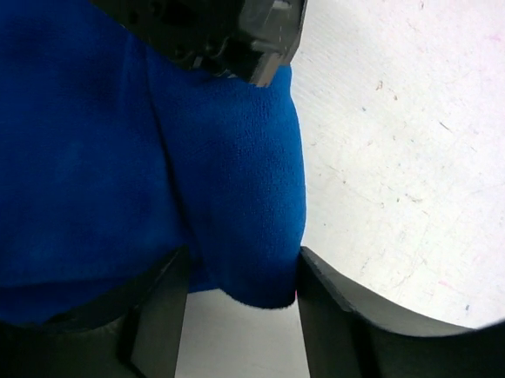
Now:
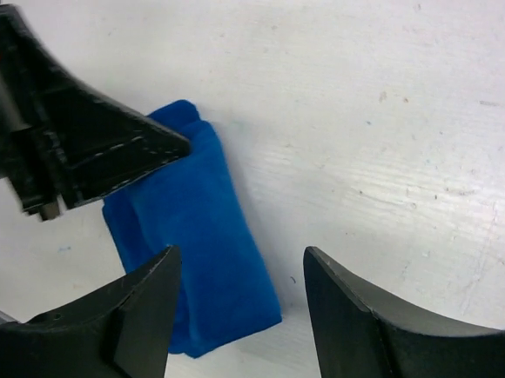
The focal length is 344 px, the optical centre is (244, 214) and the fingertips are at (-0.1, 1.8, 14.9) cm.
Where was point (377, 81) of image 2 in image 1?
[378, 66]
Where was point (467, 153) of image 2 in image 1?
[424, 165]
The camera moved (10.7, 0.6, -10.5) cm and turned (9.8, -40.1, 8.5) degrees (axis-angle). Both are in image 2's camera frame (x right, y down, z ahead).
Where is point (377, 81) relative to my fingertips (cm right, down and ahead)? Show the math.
In image 1: (378, 66)
Lens distortion: small
With the camera's turn undone = (378, 66) rotated by (-9.8, 40.1, -8.5) degrees = (770, -10)
Shift in x = 770 - 377 = 393 px
Pixels from centre = 770 - 244 = 526 px
Depth = (focal length * move right - pixels from centre * move ahead) / shift = (344 * 10.7 - 526 * (-10.5)) / 393 = (3680.8 - (-5523)) / 393 = 9203.8 / 393 = 23.4 cm
Right of the camera ~ 9.1 cm
Down from the camera ~ -9.2 cm
Offset = (right, down, depth) - fingertips = (9.1, -9.2, 23.4) - (-0.1, 1.8, 14.9) = (9.2, -11.0, 8.5) cm
If I closed now, would that point be between the fingertips? no
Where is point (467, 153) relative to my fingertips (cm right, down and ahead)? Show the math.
In image 1: (424, 165)
Lens distortion: small
With the camera's turn undone = (424, 165) rotated by (-9.8, 40.1, -8.5) degrees = (1029, 113)
Shift in x = 1029 - 467 = 562 px
Pixels from centre = 1029 - 244 = 785 px
Depth = (focal length * move right - pixels from centre * move ahead) / shift = (344 * 10.7 - 785 * (-10.5)) / 562 = (3680.8 - (-8242.5)) / 562 = 11923.3 / 562 = 21.2 cm
Right of the camera ~ 14.0 cm
Down from the camera ~ -3.8 cm
Offset = (right, down, depth) - fingertips = (14.0, -3.8, 21.2) - (-0.1, 1.8, 14.9) = (14.1, -5.6, 6.3) cm
If I closed now, would that point be between the fingertips? no
